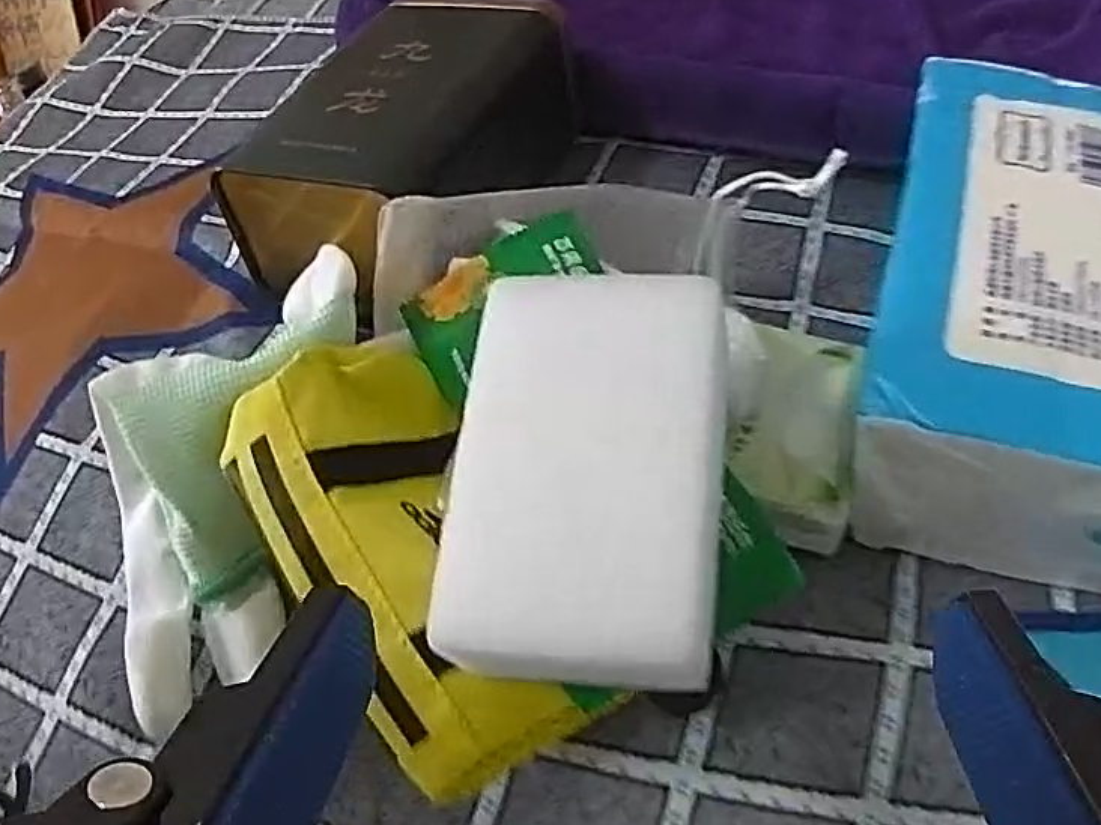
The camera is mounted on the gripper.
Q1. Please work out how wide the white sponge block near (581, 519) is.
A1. Roughly 5.4 centimetres.

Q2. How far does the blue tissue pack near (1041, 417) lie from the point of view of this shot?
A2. Roughly 19.3 centimetres.

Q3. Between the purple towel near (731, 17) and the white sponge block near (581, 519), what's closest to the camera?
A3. The white sponge block.

